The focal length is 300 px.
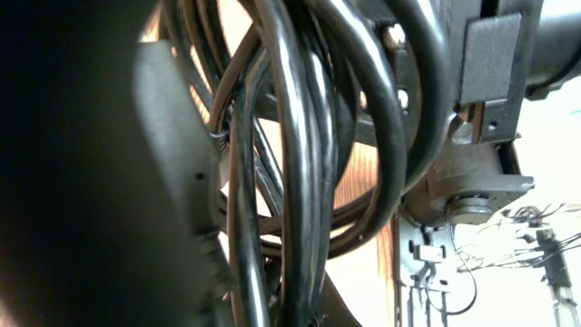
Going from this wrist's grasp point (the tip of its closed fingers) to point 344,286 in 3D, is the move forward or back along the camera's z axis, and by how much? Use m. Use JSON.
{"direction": "forward", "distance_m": 0.253}

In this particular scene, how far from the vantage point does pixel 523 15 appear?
0.088 m

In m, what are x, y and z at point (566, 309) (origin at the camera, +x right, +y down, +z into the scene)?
(1.109, 0.586, 1.184)

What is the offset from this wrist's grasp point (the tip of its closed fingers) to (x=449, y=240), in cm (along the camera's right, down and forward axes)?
(19.7, 6.1, 26.8)

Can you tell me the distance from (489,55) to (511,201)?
21.1cm

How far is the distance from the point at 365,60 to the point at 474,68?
0.056 m

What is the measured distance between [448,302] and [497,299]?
111.6 centimetres

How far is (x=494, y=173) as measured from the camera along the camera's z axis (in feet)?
0.818

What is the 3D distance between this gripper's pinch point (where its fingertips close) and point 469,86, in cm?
8.6

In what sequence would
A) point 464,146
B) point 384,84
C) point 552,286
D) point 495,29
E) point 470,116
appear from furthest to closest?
point 552,286 > point 464,146 > point 470,116 > point 495,29 > point 384,84

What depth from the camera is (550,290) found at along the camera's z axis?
3.965 ft

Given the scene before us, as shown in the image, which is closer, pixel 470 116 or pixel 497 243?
pixel 470 116

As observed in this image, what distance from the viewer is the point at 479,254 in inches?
48.58

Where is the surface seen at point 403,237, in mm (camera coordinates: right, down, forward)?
(136, 89, 357)

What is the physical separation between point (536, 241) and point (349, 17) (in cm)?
166.6

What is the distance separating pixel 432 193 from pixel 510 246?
1334 mm

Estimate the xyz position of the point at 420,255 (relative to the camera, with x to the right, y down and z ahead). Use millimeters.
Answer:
(154, 109, 350)

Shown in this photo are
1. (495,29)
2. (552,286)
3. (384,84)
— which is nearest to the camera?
(384,84)

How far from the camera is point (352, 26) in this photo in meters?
0.062

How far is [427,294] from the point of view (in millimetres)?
342

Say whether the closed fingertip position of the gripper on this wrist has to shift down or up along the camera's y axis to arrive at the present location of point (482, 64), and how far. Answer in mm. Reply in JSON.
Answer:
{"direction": "up", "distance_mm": 67}

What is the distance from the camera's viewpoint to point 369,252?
1.212 feet

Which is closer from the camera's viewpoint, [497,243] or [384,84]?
[384,84]

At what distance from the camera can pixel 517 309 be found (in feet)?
3.826

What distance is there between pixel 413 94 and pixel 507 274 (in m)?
1.488

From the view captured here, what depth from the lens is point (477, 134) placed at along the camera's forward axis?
0.367 ft
